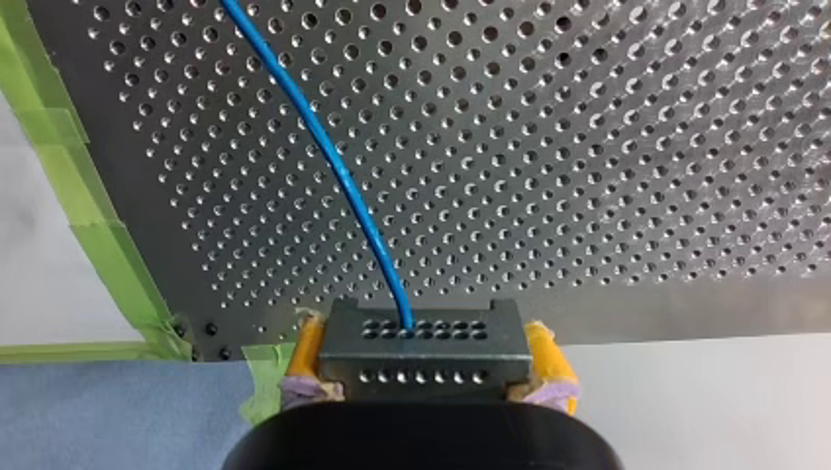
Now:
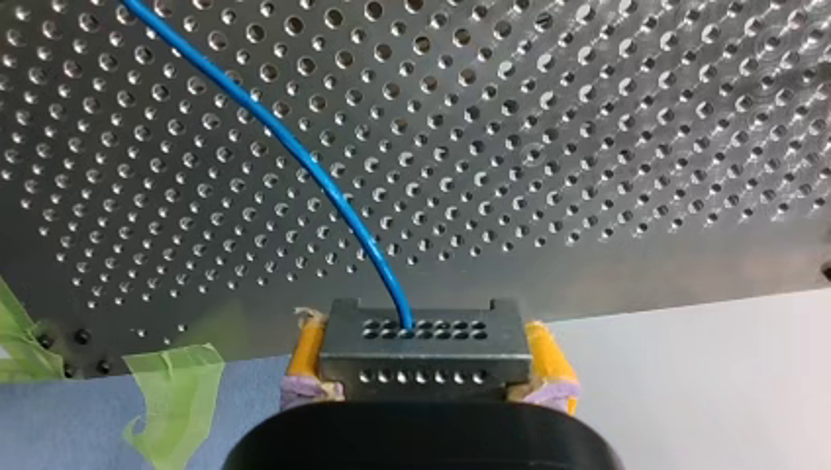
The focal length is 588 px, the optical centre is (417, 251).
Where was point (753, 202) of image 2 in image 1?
[762, 241]
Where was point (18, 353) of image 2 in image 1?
[152, 338]
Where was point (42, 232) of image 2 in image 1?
[189, 247]
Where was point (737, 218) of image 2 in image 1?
[748, 253]
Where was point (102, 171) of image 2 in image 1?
[247, 204]
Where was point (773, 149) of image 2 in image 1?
[782, 204]
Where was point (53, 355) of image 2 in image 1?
[184, 342]
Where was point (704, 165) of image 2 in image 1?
[727, 213]
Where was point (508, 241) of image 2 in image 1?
[565, 265]
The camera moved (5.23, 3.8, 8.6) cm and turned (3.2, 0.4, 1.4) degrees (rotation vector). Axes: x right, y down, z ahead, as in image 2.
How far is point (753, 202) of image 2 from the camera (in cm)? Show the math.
Same point in image 1: (762, 241)
Lens distortion: small
Corrected for the turn = (762, 241) rotated by (-3.2, -0.4, -1.4) degrees = (757, 265)
Parallax in y = 265 - 202 = 63 px
Pixels from centre = 265 - 251 = 14 px
Depth = (focal length * move down - pixels from centre * move ahead) / parallax = (588 * 3.8 - 14 * 8.6) / 63 = (2234.4 - 120.4) / 63 = 2114 / 63 = 33.6 cm
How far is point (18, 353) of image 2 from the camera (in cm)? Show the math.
Same point in image 1: (152, 338)
Lens distortion: small
Corrected for the turn = (152, 338) rotated by (-3.2, -0.4, -1.4) degrees = (147, 379)
Parallax in x = 147 - 18 = 129 px
Pixels from centre = 147 - 417 = -270 px
Depth = (focal length * move right - pixels from centre * move ahead) / parallax = (588 * 5.23 - (-270) * 8.6) / 129 = (3075.24 - (-2322)) / 129 = 5397.24 / 129 = 41.8 cm
